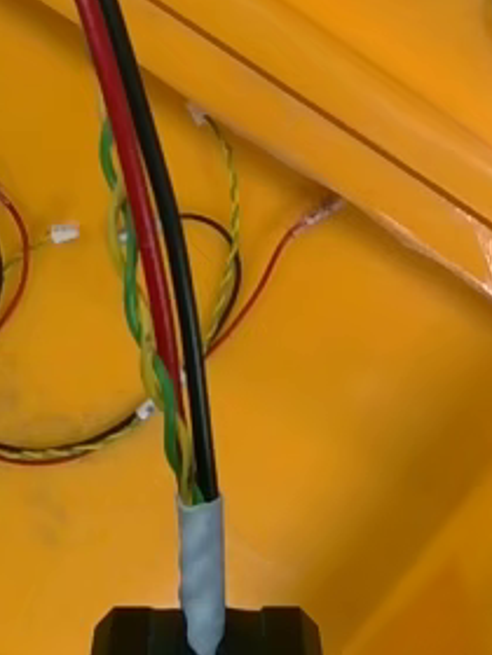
pixel (263, 244) depth estimate ... 0.322 m
depth reading for pixel (99, 581) ... 0.367 m
distance between pixel (357, 342) and pixel (99, 581) ... 0.135 m
pixel (36, 181) camera distance ... 0.305 m
pixel (357, 342) z distance from camera ... 0.339 m
pixel (33, 600) distance from viewpoint ... 0.367 m
pixel (22, 153) depth ... 0.300 m
